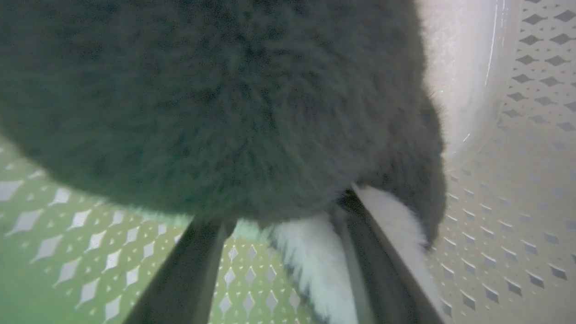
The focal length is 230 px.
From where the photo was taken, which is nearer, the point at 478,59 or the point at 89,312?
the point at 89,312

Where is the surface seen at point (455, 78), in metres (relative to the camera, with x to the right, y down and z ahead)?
(0.131, -0.065, 0.170)

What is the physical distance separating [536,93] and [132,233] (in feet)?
0.836

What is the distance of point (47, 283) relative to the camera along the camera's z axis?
3.31 inches

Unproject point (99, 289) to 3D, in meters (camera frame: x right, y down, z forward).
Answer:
(-0.085, 0.057, 0.098)

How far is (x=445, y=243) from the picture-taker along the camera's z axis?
134mm

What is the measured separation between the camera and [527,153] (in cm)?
13.7

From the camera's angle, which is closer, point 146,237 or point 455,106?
point 146,237

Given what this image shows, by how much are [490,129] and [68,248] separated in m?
0.260

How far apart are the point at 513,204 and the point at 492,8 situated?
131mm

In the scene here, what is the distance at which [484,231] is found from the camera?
0.433 feet

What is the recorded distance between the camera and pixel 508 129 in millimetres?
148

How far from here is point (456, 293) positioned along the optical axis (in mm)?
110

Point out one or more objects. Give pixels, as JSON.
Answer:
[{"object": "plush", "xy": [203, 111]}]

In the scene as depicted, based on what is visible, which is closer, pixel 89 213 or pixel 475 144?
pixel 89 213

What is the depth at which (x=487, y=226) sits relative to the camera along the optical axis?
0.437 ft

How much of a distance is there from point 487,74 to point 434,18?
5.6cm

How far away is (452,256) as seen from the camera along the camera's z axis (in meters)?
0.127
